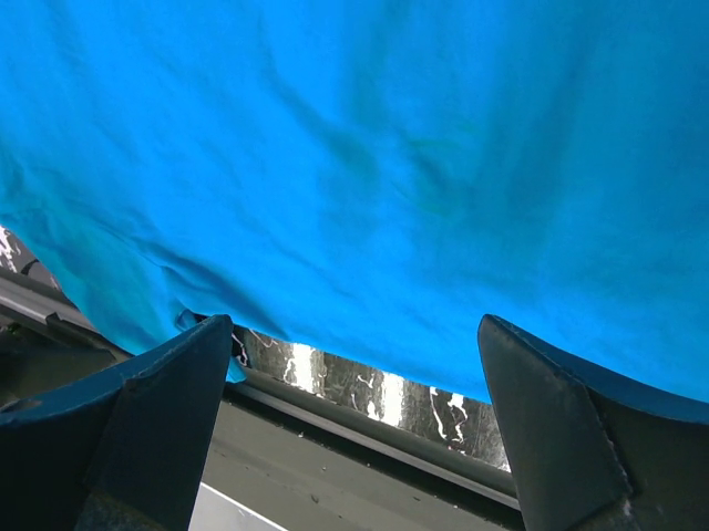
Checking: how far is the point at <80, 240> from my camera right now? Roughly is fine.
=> The depth is 12 inches.
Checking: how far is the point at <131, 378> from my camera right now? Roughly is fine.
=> The depth is 4 inches.
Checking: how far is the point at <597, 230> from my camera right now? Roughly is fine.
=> The depth is 6 inches.
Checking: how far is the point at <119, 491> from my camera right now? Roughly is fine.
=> The depth is 3 inches.
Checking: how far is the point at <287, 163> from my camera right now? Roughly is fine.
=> The depth is 8 inches.
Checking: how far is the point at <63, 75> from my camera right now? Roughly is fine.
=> The depth is 10 inches.
